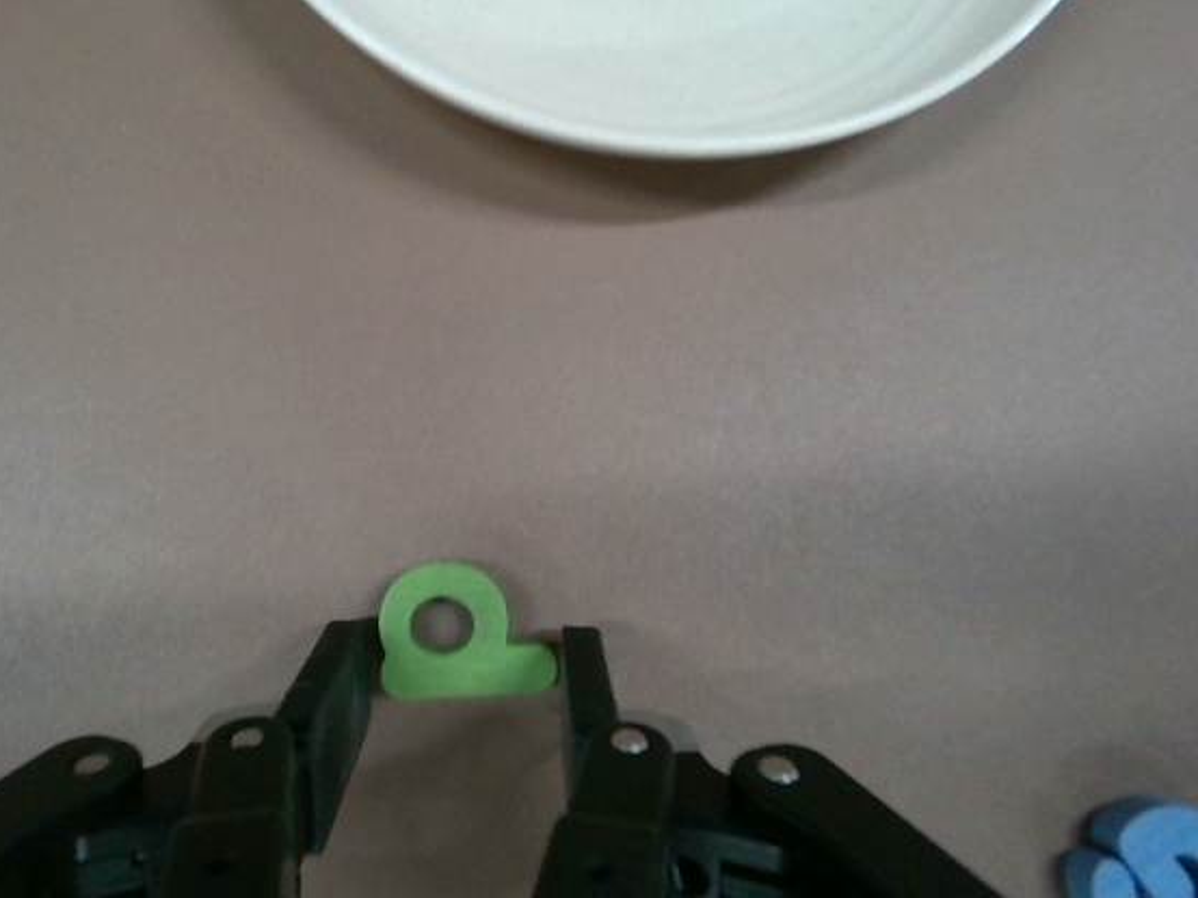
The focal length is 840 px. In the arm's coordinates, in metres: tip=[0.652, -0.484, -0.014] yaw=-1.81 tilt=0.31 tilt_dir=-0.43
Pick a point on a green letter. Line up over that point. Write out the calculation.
Green letter: pixel (453, 641)
Going straight down, the gripper lands at: (460, 705)
Error right in the image ≈ -0.002 m
Error up in the image ≈ 0.013 m
Image right, in the arm's axes = (cos(yaw), sin(yaw)) = (cos(-1.81), sin(-1.81)) = (-0.237, -0.972)
Image up, in the arm's axes = (-sin(yaw), cos(yaw)) = (0.972, -0.237)
Move = error right * image right + error up * image up = -0.002 * (-0.237, -0.972) + 0.013 * (0.972, -0.237) = (0.013, -0.001) m
New position = tip + move = (0.652, -0.484) + (0.013, -0.001) = (0.665, -0.485) m
Distance to move = sqrt(0.013^2 + (-0.001)^2) = 0.013 m
Lined up to begin with (within 0.02 m)? 0.013 < 0.02, so yes
